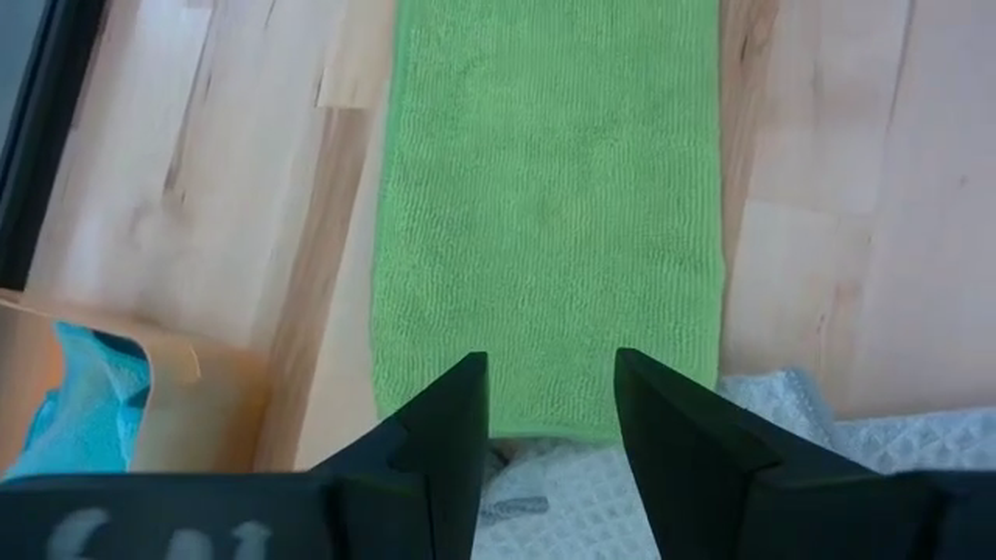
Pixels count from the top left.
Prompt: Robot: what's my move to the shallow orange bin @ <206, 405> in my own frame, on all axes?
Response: 13.5 cm left, 6.4 cm down, 8.4 cm forward

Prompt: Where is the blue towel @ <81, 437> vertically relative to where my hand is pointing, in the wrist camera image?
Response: 10.4 cm down

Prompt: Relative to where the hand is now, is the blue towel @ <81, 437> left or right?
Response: left

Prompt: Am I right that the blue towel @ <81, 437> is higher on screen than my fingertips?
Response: no

